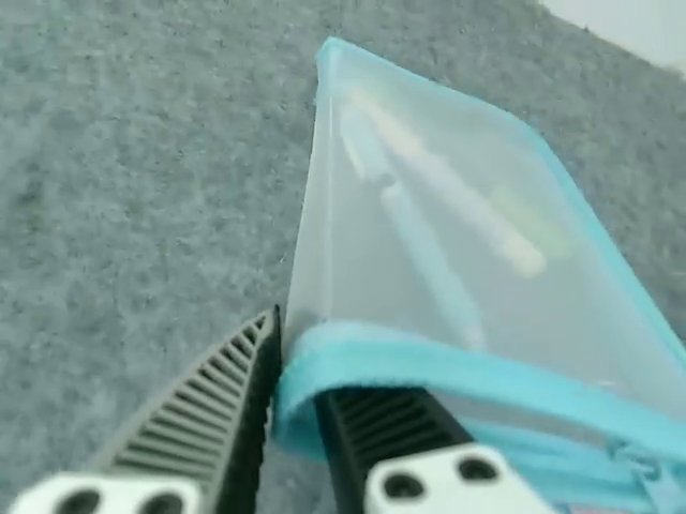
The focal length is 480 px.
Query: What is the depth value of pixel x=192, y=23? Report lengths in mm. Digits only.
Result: 254
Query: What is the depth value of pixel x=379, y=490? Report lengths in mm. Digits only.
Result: 72
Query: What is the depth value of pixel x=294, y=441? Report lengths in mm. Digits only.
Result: 120
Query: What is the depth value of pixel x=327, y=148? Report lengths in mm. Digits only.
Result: 237
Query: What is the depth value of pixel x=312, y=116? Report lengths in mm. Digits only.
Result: 254
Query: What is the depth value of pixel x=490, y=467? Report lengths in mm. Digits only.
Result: 76
